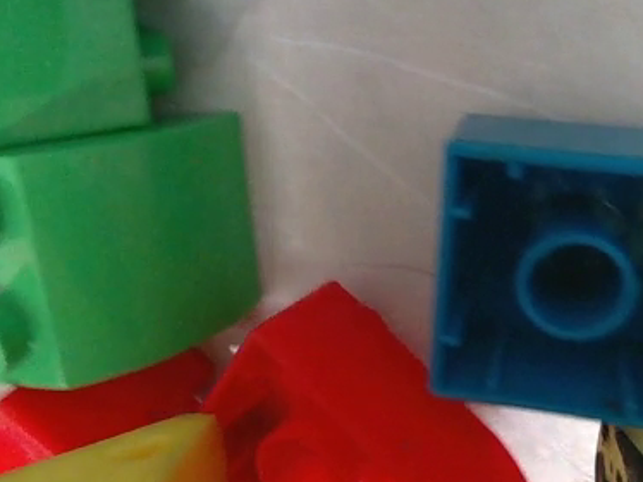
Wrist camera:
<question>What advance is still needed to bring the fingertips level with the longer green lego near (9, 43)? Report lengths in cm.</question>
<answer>1.2 centimeters</answer>
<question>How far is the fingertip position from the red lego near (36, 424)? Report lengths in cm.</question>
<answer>5.0 centimeters</answer>
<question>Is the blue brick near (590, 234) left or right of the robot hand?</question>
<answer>right</answer>
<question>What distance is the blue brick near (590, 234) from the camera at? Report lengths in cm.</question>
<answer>7.4 centimeters</answer>
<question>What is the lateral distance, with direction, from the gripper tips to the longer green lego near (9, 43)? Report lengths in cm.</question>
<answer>left: 4.8 centimeters</answer>
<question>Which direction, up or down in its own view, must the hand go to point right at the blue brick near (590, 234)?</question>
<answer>up</answer>
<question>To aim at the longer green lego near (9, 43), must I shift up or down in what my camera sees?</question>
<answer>up</answer>
